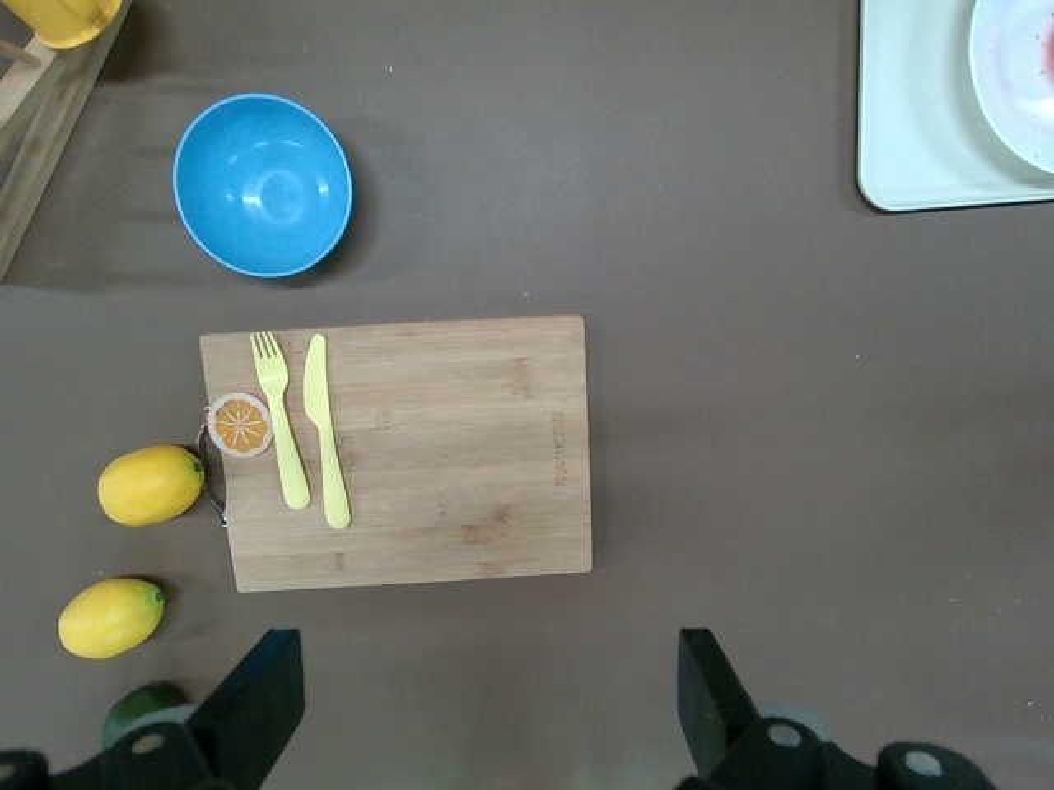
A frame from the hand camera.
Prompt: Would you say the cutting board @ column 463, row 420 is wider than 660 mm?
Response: no

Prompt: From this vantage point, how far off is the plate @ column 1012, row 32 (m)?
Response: 0.534 m

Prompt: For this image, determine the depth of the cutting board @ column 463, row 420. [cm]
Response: 56.7 cm

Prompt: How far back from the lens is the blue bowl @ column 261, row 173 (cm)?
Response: 52.2 cm

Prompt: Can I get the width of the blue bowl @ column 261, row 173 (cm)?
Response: 13.3 cm

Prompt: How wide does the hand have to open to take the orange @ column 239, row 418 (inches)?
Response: 2.2 in

